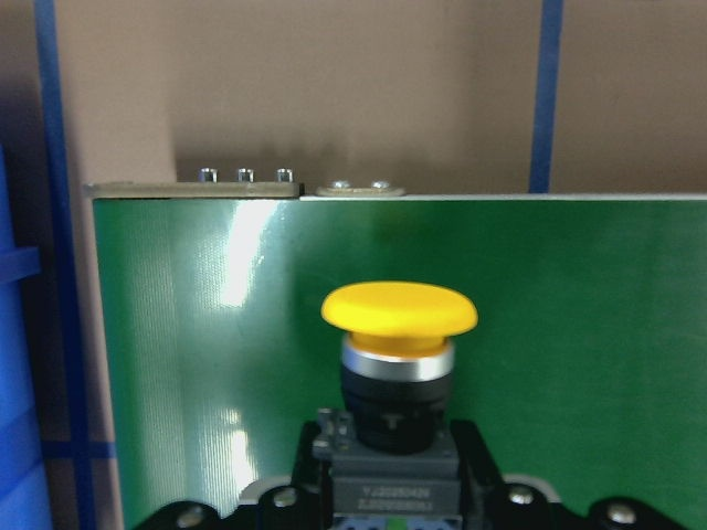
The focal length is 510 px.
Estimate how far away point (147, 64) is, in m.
0.245
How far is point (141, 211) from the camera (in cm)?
18.9
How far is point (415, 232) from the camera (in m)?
0.191
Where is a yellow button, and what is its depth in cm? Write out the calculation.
Pixel: (405, 319)
Edges: (324, 319), (476, 319)
Size in pixels = 476 - 324 = 152 px
Real size ≈ 4.3 cm
Distance = focal length × real size / size in pixels = 510 × 4.3 / 152 = 14.4 cm
